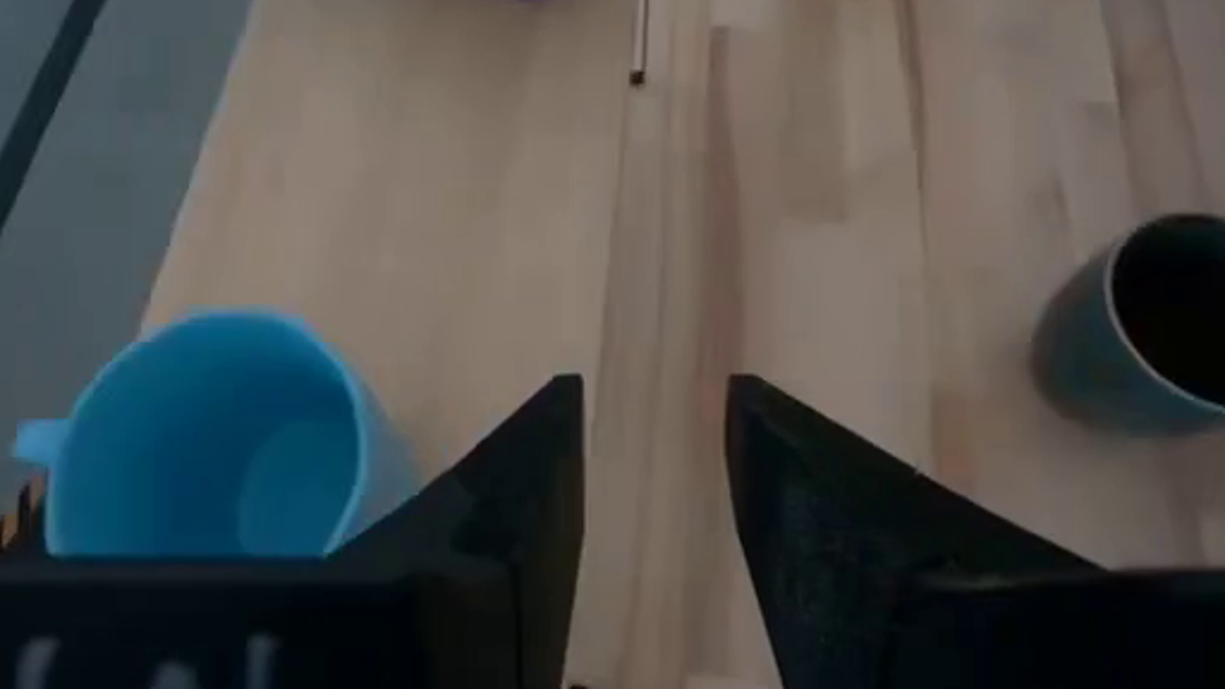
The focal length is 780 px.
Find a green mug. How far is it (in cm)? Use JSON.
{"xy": [1190, 336], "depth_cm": 41.2}
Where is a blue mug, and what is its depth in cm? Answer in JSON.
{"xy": [226, 453], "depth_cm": 27.7}
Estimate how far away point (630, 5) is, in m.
0.381
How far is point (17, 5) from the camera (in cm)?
169.6
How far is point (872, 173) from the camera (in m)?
0.508
